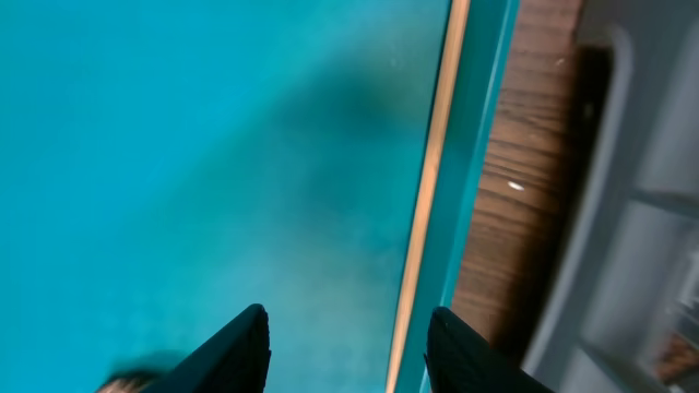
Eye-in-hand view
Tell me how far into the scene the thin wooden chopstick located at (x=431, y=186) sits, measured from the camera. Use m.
0.154 m
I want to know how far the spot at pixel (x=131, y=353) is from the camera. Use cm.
18.8 cm
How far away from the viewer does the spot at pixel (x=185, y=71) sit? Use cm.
15.2 cm
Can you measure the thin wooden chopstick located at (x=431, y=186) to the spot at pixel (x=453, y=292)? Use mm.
55 mm
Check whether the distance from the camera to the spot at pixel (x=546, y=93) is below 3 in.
no
